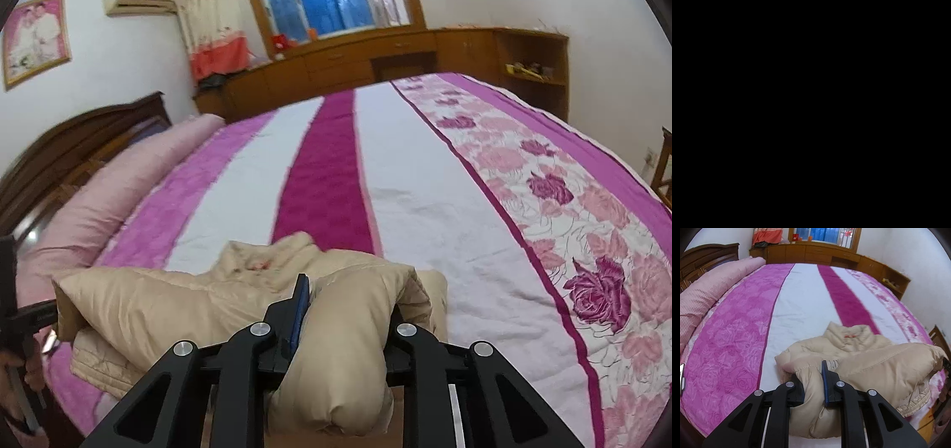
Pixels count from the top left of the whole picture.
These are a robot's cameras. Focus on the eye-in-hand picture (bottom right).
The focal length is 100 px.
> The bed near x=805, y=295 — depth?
51.5 cm
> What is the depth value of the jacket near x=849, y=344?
31.6 cm
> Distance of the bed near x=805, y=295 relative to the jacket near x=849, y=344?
35.2 cm
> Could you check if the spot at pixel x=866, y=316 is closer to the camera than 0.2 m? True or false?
false
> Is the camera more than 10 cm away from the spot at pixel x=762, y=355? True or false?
true
